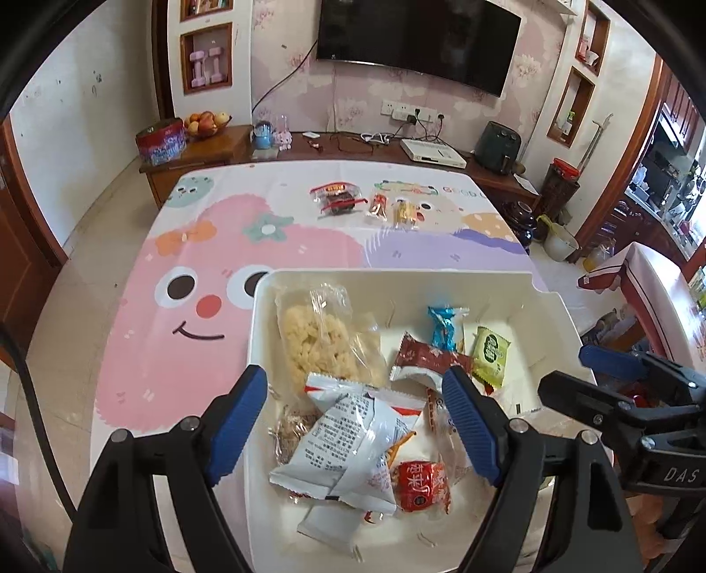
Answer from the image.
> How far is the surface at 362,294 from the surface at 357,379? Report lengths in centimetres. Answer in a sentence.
A string stretched from the surface at 362,294 to the surface at 357,379 would measure 7.6 cm.
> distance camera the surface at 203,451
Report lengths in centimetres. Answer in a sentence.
Looking through the camera, the surface at 203,451 is about 6.2 cm away.
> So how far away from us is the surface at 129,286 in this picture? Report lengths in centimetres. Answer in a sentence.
Measured from the camera, the surface at 129,286 is 29.4 cm away.
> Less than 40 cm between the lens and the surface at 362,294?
Yes.
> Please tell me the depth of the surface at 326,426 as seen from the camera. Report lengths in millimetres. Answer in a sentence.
The distance from the camera to the surface at 326,426 is 163 mm.
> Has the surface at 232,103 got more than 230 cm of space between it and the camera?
No.
